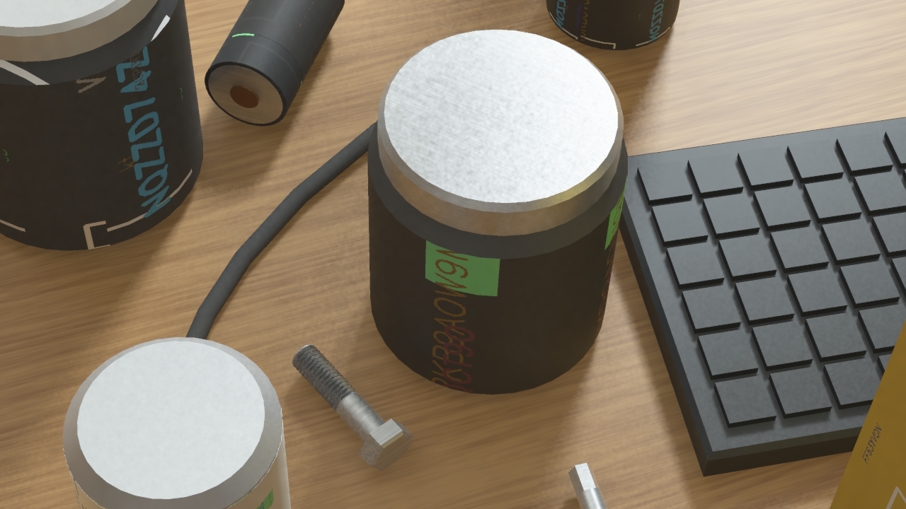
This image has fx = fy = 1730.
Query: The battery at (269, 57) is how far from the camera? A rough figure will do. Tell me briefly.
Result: 63 centimetres, roughly.
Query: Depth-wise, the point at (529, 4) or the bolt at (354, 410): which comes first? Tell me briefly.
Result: Should be the bolt at (354, 410).
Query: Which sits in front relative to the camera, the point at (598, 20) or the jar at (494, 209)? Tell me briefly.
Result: It looks like the jar at (494, 209) is nearer.
